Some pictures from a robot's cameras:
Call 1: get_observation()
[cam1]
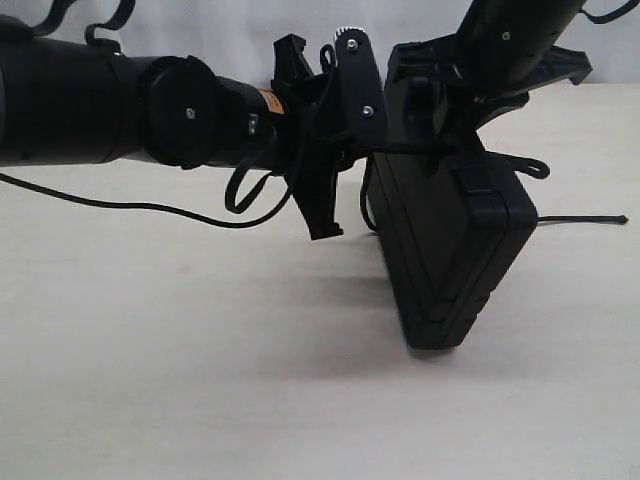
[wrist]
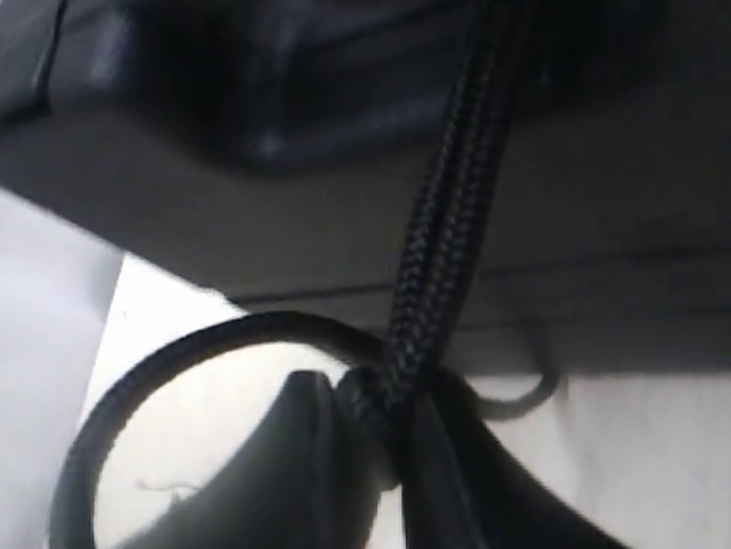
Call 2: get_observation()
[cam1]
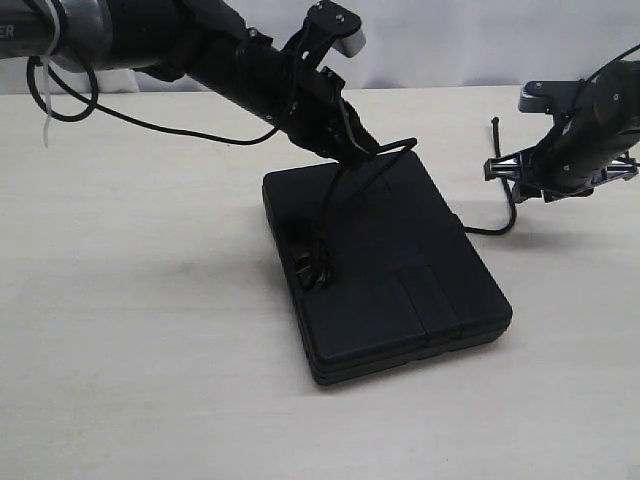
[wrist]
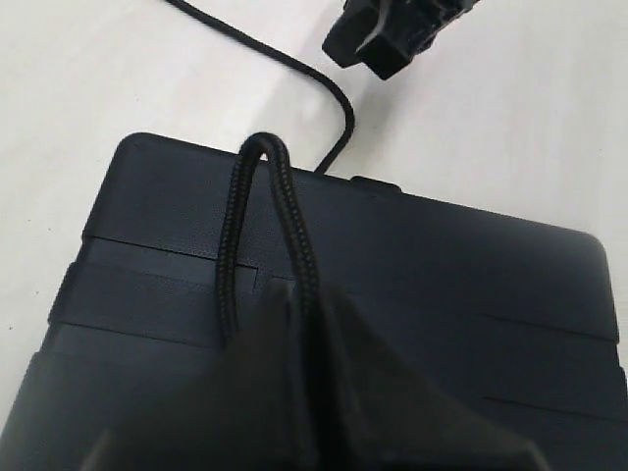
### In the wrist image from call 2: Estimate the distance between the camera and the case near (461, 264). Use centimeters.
~24.3 cm

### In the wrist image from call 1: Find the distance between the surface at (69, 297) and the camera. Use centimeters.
~53.2 cm

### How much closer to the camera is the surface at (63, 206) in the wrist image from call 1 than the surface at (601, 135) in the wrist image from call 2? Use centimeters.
17.9 cm

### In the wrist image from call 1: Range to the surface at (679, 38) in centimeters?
~11.4 cm

